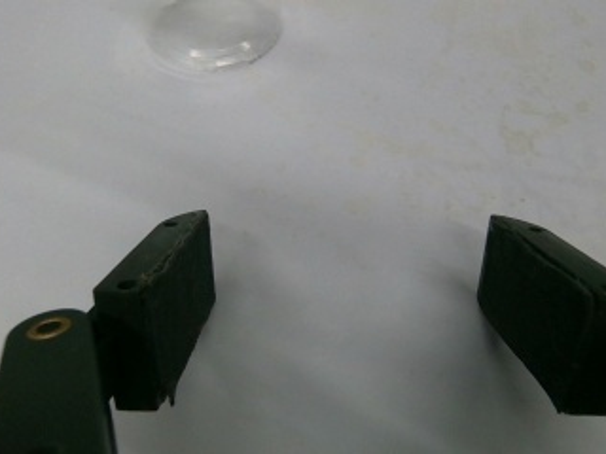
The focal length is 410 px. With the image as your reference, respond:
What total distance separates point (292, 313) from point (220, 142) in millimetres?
59

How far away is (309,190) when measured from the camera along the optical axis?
121 mm

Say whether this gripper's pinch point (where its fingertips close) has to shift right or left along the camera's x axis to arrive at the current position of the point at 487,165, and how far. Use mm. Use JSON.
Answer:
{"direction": "right", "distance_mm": 46}

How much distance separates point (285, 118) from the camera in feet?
0.442

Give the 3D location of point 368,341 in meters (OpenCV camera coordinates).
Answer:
(0.016, 0.028, 0.100)

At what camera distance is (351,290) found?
0.106 m

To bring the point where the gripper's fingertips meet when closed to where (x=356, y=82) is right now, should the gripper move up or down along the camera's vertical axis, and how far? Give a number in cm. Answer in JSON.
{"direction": "up", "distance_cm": 5.7}

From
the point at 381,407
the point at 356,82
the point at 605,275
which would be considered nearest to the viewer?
the point at 605,275

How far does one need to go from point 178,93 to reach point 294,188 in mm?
55

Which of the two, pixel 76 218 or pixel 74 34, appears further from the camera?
pixel 74 34

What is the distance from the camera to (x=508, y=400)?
9.4cm

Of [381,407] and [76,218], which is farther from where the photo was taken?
[76,218]

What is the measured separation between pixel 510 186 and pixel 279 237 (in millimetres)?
71

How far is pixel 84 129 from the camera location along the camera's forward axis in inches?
5.18

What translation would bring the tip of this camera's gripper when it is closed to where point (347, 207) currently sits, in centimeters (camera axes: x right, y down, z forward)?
(0.1, -1.2, 0.6)

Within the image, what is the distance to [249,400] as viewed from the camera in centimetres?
9.4

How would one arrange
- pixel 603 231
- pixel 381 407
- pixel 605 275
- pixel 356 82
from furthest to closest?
pixel 356 82
pixel 603 231
pixel 381 407
pixel 605 275

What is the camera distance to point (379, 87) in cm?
14.1

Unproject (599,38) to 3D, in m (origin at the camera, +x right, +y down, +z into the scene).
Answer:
(0.115, -0.073, 0.156)

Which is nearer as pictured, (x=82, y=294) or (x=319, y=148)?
(x=82, y=294)

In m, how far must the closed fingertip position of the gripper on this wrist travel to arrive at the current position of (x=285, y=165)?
0.033

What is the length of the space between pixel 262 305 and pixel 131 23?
4.85 inches

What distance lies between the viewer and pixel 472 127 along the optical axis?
13.3cm

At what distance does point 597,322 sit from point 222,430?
2.97 inches

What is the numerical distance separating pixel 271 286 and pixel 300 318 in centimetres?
1.1

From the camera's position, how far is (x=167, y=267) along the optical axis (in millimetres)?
70

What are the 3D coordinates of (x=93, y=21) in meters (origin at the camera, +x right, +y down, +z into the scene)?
(-0.079, -0.078, 0.157)
